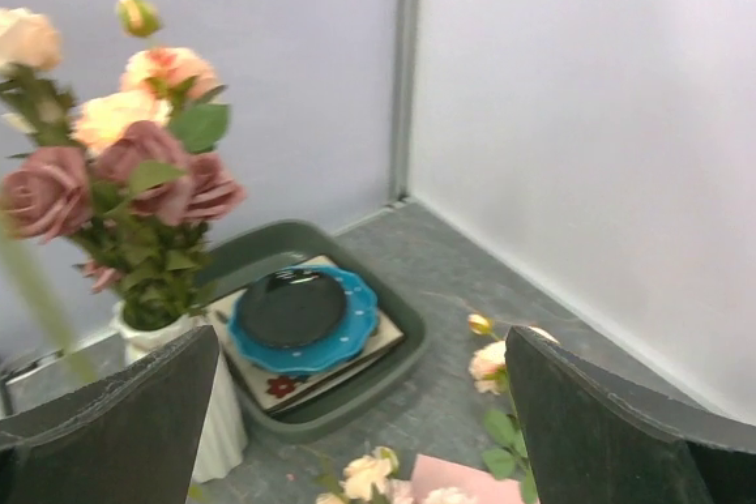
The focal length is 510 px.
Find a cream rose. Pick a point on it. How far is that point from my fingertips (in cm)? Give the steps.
Where the fingertips would meet: pixel (360, 340), depth ≈ 14.9 cm
Cream rose: pixel (8, 35), depth ≈ 34.0 cm
Forward = object depth - fingertip depth = 34.0 - 14.9 = 19.1 cm
Right of the fingertips ≈ -23.9 cm
Down from the fingertips ≈ -17.8 cm
Total distance = sqrt(forward^2 + right^2 + down^2) = sqrt(19.1^2 + (-23.9)^2 + (-17.8)^2) = 35.4 cm
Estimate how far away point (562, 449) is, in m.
0.108
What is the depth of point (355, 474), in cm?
47.2
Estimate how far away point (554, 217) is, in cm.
75.0
